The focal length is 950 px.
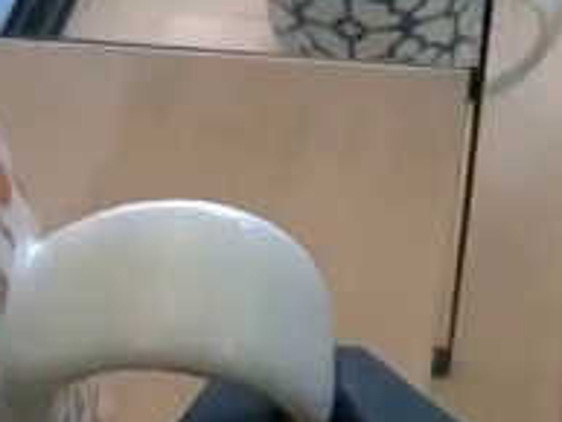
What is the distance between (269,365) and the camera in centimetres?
8.8

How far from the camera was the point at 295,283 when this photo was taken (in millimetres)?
94

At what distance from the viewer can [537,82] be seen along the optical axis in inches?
15.18

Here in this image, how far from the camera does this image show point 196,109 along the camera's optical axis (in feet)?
0.663

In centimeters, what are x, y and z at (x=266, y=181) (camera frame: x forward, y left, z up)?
(19.1, 0.3, 0.6)

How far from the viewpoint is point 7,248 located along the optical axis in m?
0.087

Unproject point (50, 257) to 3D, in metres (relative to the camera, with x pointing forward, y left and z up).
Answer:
(0.091, 0.023, -0.005)

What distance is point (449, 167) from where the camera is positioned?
0.190 meters

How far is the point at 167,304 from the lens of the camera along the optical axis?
0.086 meters

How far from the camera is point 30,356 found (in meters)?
0.086

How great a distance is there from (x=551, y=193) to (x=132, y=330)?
294mm

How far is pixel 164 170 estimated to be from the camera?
0.638 feet

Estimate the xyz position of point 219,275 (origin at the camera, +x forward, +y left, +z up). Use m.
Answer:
(0.089, 0.006, -0.006)
